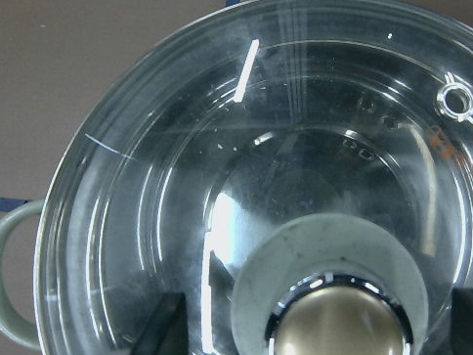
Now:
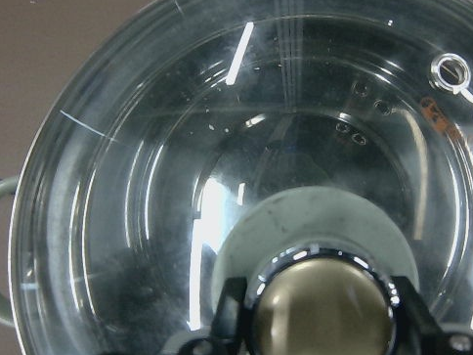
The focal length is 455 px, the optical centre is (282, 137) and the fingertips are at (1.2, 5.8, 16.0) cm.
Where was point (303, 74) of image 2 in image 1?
[309, 92]
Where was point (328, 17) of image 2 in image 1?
[333, 41]
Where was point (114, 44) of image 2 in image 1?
[133, 76]
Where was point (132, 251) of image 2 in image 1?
[146, 272]
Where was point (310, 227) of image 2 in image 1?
[324, 252]
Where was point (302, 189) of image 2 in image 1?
[316, 215]
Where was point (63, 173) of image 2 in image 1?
[80, 199]
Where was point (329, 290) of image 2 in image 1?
[344, 317]
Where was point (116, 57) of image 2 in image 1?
[134, 87]
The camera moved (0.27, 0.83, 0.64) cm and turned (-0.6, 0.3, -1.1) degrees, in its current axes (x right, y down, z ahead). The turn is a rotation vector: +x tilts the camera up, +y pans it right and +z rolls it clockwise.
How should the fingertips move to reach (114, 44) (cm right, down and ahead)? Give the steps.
In image 1: (133, 76)
Lens distortion: small
With the camera's turn undone = (133, 76) rotated by (0.6, -0.3, 1.1) degrees = (131, 68)
Parallax in y = 68 - 44 = 24 px
Pixels from centre = 68 - 137 = -69 px
Depth = (focal length × move down - pixels from centre × move ahead) / parallax = (455 × 0.83 - (-69) × 0.64) / 24 = (377.65 - (-44.16)) / 24 = 421.81 / 24 = 17.6 cm
Right of the camera = (x - centre x) × depth / focal length = (114 - 282) × 17.6 / 455 = -6.5 cm
Down from the camera = (y - centre y) × depth / focal length = (44 - 137) × 17.6 / 455 = -3.6 cm
Offset = (right, down, depth) - fingertips = (-6.5, -3.6, 17.6) - (1.2, 5.8, 16.0) = (-7.7, -9.4, 1.6) cm
If I closed now, would that point be between the fingertips? no
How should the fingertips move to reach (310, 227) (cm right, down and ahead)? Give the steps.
In image 1: (324, 252)
Lens distortion: small
With the camera's turn undone = (324, 252) rotated by (0.6, -0.3, 1.1) degrees = (319, 248)
Parallax in y = 248 - 227 = 21 px
Pixels from centre = 248 - 137 = 111 px
Depth = (focal length × move down - pixels from centre × move ahead) / parallax = (455 × 0.83 - 111 × 0.64) / 21 = (377.65 - 71.04) / 21 = 306.61 / 21 = 14.6 cm
Right of the camera = (x - centre x) × depth / focal length = (310 - 282) × 14.6 / 455 = 0.9 cm
Down from the camera = (y - centre y) × depth / focal length = (227 - 137) × 14.6 / 455 = 2.9 cm
Offset = (right, down, depth) - fingertips = (0.9, 2.9, 14.6) - (1.2, 5.8, 16.0) = (-0.3, -2.9, -1.4) cm
If I closed now, would that point be between the fingertips? no
